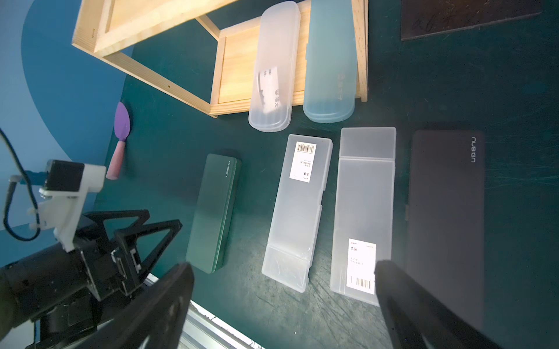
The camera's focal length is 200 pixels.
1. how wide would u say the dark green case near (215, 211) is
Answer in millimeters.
Somewhere near 78 mm.
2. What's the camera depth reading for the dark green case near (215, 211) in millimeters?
About 369 mm.
